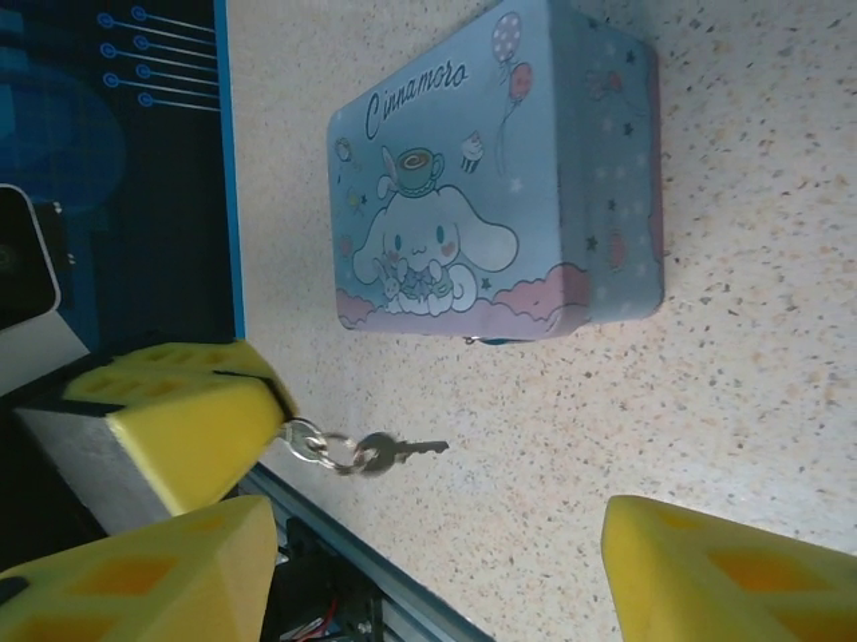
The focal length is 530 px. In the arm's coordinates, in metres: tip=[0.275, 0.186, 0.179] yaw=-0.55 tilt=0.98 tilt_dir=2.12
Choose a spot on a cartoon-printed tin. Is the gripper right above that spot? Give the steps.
Cartoon-printed tin: at (496, 173)
Going straight down, the gripper lands at: (798, 394)
Offset right in the picture: about -0.080 m
Offset up in the picture: about 0.087 m
Picture right, in the arm's axes = (cos(yaw), sin(yaw)) = (cos(-0.55), sin(-0.55)) = (0.853, -0.523)
Picture up, in the arm's axes = (-sin(yaw), cos(yaw)) = (0.523, 0.853)
Move = offset right * picture right + offset up * picture up = -0.080 * (0.853, -0.523) + 0.087 * (0.523, 0.853) = (-0.023, 0.116) m
Goal = tip + move = (0.275, 0.186) + (-0.023, 0.116) = (0.252, 0.302) m
Distance to move = sqrt((-0.023)^2 + 0.116^2) = 0.118 m
Lined up (within 0.02 m)? 0.118 >= 0.02, so no
